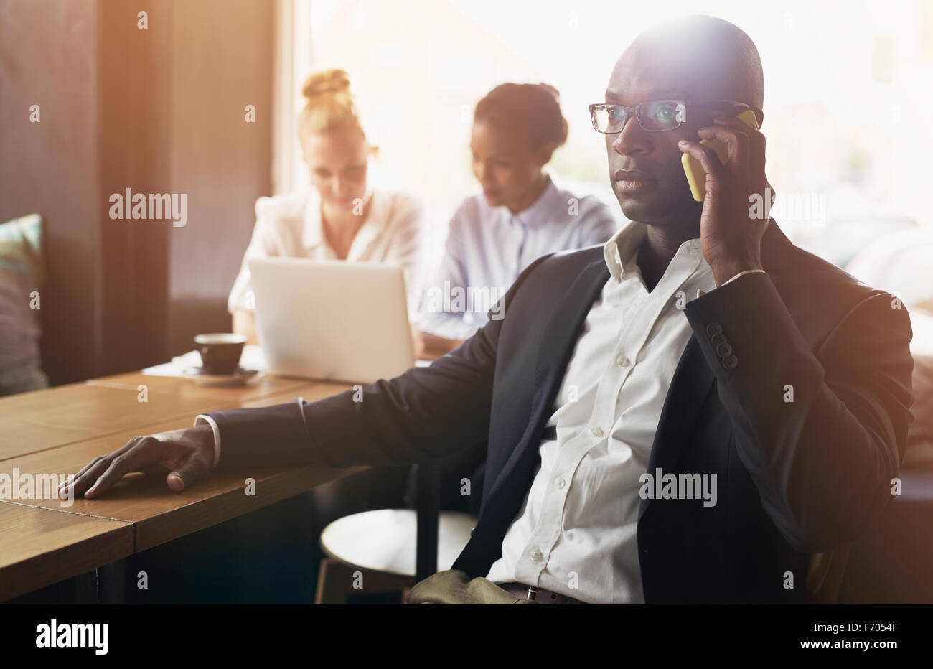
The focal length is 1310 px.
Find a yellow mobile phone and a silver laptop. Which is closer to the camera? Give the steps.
Yellow mobile phone: at (720, 151), depth ≈ 149.9 cm
Silver laptop: at (331, 319), depth ≈ 218.9 cm
Compare the depths: 149.9 < 218.9
Answer: yellow mobile phone
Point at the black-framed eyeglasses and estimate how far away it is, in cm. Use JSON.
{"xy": [653, 115], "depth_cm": 156.5}
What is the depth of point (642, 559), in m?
1.491
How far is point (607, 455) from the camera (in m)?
1.557
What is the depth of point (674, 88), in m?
1.567
